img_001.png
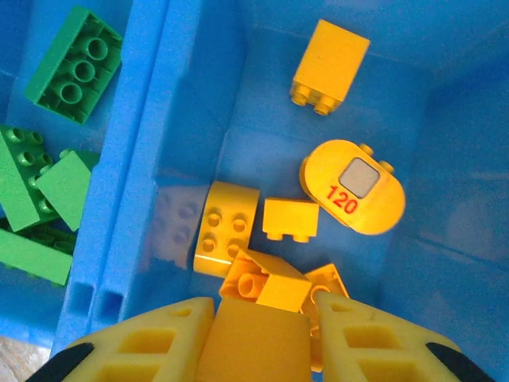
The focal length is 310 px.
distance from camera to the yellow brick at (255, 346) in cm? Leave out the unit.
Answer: 7.9
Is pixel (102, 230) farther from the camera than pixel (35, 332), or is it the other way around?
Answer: pixel (35, 332)
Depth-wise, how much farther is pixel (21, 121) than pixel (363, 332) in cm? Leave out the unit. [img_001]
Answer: 14.4
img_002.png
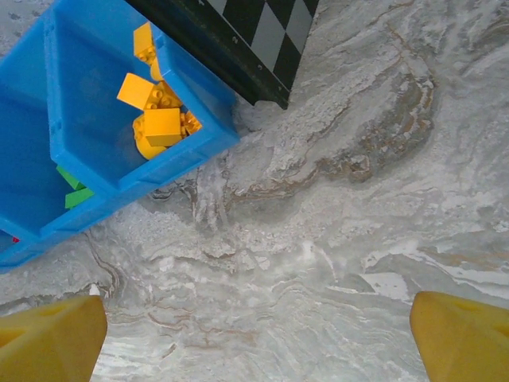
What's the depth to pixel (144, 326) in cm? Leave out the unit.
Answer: 35.6
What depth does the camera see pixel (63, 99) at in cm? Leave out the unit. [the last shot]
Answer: 32.4
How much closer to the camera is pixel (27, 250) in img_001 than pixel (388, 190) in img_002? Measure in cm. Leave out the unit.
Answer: 6.7
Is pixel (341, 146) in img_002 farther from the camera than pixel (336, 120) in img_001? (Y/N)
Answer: Y.
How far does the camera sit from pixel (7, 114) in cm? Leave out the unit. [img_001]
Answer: 21.5
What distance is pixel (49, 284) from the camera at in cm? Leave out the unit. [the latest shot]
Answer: 45.9
